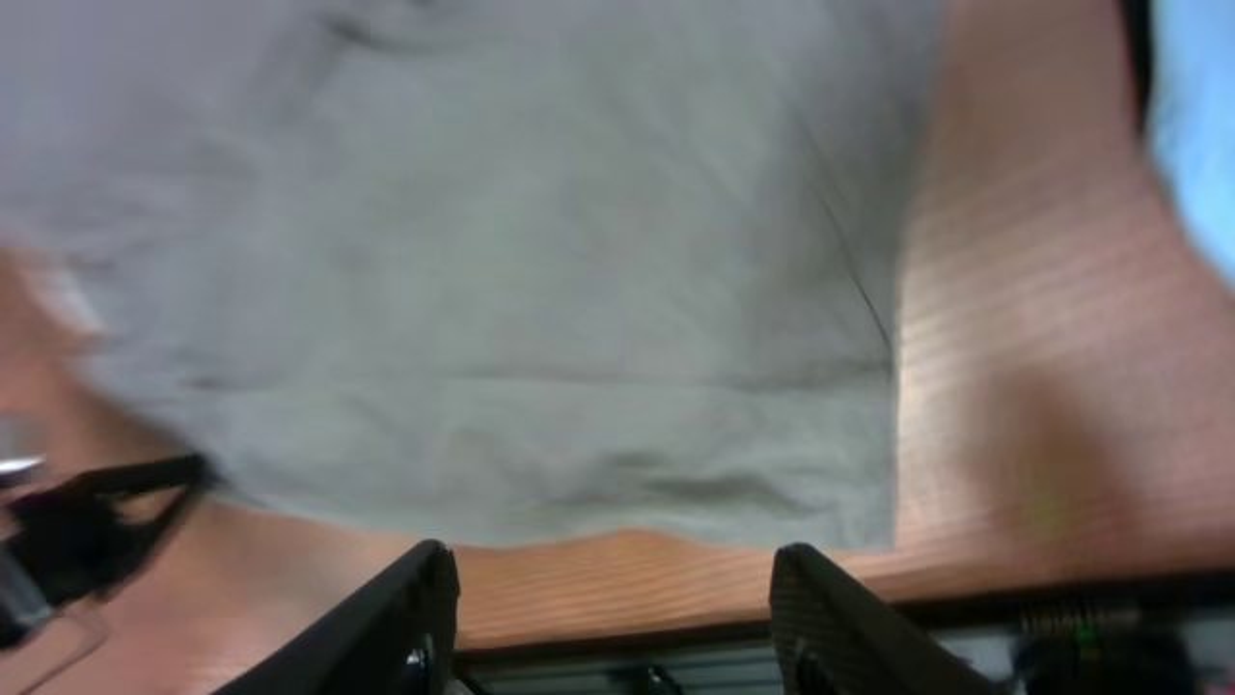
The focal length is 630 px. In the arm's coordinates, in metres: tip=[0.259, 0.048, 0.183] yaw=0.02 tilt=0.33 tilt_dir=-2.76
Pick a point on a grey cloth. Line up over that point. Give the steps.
Grey cloth: at (483, 269)
Where the gripper would land: (758, 200)
Gap right in the picture ~ -0.129 m
Gap up in the picture ~ -0.050 m
Picture right, in the arm's axes = (cos(yaw), sin(yaw)) = (cos(0.02), sin(0.02)) = (1.000, 0.020)
Picture up, in the arm's axes = (-sin(yaw), cos(yaw)) = (-0.020, 1.000)
Move = gap right * picture right + gap up * picture up = -0.129 * (1.000, 0.020) + (-0.050) * (-0.020, 1.000) = (-0.128, -0.053) m
Target = tip + move = (0.259, 0.048) + (-0.128, -0.053) = (0.131, -0.005) m
Distance to move = sqrt((-0.128)**2 + (-0.053)**2) = 0.139 m
Lined up before moving (within 0.02 m)? 0.139 >= 0.02, so no
